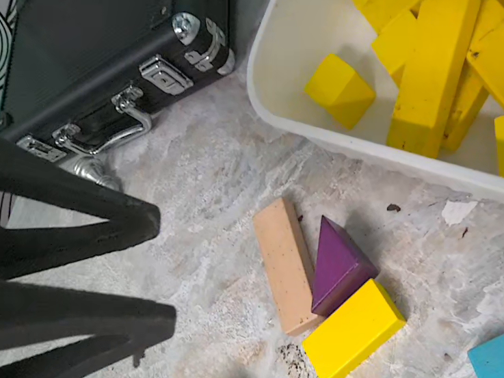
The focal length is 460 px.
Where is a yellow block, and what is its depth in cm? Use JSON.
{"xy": [365, 320], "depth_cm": 27.2}
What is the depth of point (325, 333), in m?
0.284
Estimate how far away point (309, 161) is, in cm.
34.3
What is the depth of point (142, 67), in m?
0.386
